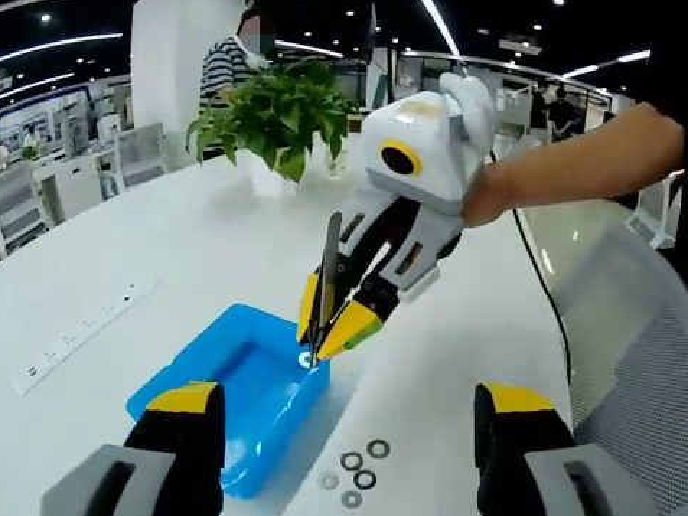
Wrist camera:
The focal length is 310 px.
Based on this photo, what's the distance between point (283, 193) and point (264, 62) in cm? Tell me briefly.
Straight line: 108.1 cm.
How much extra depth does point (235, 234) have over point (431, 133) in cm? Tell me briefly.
By about 41.5 cm.
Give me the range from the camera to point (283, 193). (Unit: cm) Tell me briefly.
Roughly 73.9 cm from the viewpoint.
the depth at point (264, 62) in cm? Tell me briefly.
It's roughly 132.8 cm from the lens.
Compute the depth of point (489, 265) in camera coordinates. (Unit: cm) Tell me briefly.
Around 47.8 cm.
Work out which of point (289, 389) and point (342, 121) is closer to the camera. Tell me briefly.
Going with point (289, 389).
